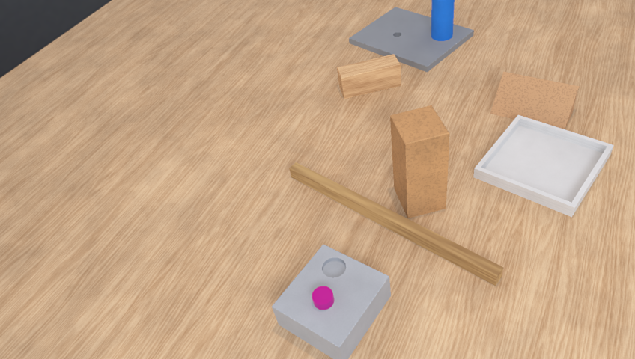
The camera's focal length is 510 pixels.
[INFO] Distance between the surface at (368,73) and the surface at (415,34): 14.6 centimetres
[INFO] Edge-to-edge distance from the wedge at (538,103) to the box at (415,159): 13.4 centimetres
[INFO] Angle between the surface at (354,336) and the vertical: 0 degrees
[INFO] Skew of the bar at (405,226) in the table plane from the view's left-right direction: 41 degrees
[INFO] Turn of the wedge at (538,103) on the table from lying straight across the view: 33 degrees
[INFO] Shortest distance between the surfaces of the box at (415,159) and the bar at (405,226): 1.0 centimetres
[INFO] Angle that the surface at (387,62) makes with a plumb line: 90 degrees
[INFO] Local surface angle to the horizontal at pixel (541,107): 47 degrees
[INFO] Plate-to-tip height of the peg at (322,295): 0.8 centimetres
